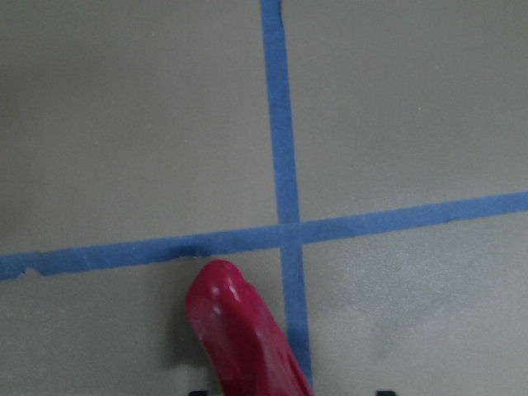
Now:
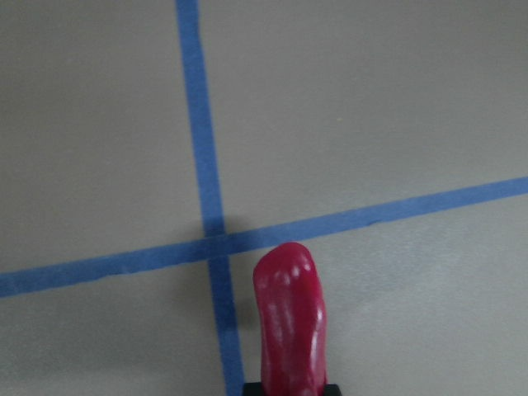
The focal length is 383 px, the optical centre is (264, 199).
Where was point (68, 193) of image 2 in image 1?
[147, 170]
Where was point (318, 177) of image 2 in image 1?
[395, 168]
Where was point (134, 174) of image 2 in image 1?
[212, 154]
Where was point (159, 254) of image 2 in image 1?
[232, 238]
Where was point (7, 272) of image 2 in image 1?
[82, 247]
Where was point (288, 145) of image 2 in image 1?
[367, 133]
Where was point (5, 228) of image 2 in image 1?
[83, 202]
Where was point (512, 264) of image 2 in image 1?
out of view
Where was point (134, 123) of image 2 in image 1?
[215, 102]
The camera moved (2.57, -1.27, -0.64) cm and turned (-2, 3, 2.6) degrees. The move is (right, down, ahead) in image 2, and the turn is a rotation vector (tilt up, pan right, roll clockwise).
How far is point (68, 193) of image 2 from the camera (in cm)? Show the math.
Same point in image 1: (147, 170)
Lens distortion: small
Without the rotation = (147, 170) rotated by (2, -3, -2.6) degrees = (123, 162)
Shift in x = 123 - 68 = 55 px
Pixels from centre = 123 - 264 = -141 px
Depth = (focal length * move right - pixels from centre * move ahead) / shift = (383 * 2.57 - (-141) * (-0.64)) / 55 = (984.31 - 90.24) / 55 = 894.07 / 55 = 16.3 cm
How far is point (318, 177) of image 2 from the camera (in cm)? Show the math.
Same point in image 1: (395, 168)
Lens distortion: small
Without the rotation = (395, 168) rotated by (2, -3, -2.6) degrees = (372, 150)
Shift in x = 372 - 318 = 54 px
Pixels from centre = 372 - 264 = 108 px
Depth = (focal length * move right - pixels from centre * move ahead) / shift = (383 * 2.57 - 108 * (-0.64)) / 54 = (984.31 - (-69.12)) / 54 = 1053.43 / 54 = 19.5 cm
